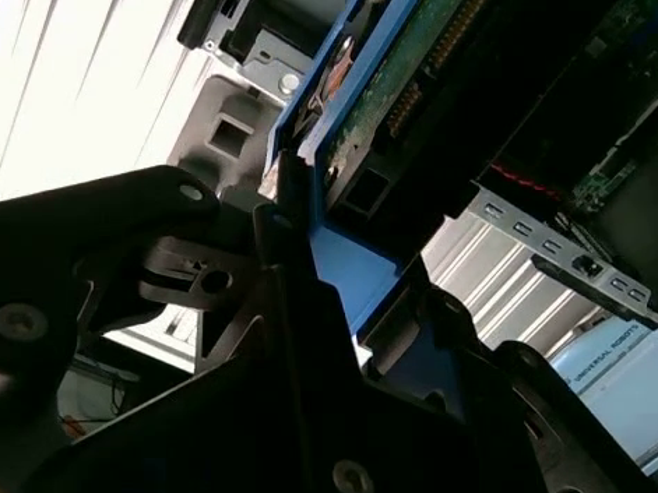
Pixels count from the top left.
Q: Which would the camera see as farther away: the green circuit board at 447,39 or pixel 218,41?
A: Pixel 218,41, I'd say.
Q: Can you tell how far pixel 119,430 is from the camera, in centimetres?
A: That's 6 cm.
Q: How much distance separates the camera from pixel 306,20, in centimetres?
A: Looks like 27 cm.
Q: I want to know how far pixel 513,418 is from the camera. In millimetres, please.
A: 94 mm.
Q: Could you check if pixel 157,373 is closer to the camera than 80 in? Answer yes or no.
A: yes
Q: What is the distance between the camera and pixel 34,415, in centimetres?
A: Around 7 cm.
